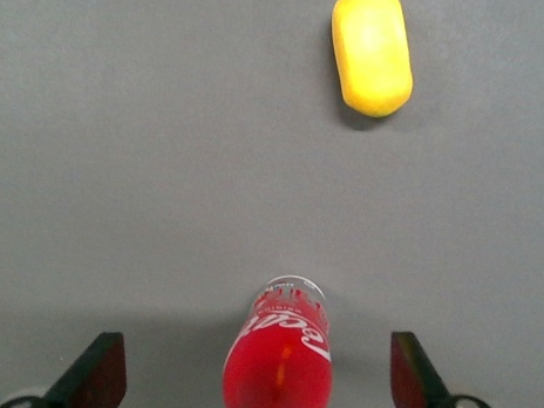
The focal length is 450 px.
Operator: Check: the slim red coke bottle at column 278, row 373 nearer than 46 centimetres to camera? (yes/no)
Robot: yes
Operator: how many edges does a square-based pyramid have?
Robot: a square-based pyramid has eight edges.
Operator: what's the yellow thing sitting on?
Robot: it's resting on a plain grey surface.
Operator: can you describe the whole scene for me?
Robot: a red coca-cola container with a silvery top lies between two dark gripper fingers at the bottom of the view. farther up, near the top edge, there's a smooth yellow object with rounded ends. both are on a plain grey surface with soft shadows.
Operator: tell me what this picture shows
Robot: it shows a robot gripper's view of a red coca-cola container and a rounded yellow object on a grey surface.
